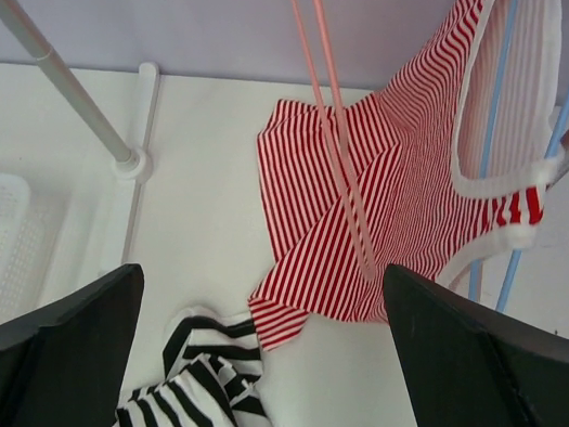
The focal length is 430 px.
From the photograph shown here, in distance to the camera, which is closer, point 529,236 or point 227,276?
point 529,236

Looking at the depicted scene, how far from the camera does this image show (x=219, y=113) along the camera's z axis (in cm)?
67.2

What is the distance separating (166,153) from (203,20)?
201mm

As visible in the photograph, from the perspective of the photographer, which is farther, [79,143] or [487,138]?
[79,143]

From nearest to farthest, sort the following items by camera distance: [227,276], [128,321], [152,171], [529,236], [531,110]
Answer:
[128,321]
[529,236]
[531,110]
[227,276]
[152,171]

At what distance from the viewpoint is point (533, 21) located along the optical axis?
27.7 cm

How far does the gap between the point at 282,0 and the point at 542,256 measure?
465 millimetres

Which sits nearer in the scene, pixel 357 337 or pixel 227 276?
pixel 357 337

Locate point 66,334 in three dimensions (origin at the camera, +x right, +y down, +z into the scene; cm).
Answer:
(-4.8, 2.7, 9.1)

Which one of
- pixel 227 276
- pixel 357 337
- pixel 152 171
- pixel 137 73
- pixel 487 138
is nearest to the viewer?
pixel 487 138

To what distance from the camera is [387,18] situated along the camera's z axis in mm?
540

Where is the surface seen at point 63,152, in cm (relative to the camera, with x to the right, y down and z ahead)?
(-35.7, -9.9, 66.9)

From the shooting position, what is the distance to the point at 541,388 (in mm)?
66

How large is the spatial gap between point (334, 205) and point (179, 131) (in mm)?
274

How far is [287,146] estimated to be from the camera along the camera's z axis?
62.9 centimetres

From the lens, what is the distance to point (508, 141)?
0.254m

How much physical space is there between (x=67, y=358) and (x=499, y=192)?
0.761 feet

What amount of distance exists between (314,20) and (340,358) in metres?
0.434

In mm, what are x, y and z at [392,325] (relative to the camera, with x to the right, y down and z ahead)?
(36, 37, 141)

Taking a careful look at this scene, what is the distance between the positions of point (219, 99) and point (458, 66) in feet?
1.279

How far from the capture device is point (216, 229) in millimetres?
598

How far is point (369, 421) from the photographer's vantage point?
0.493m

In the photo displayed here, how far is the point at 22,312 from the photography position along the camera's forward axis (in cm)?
56.2
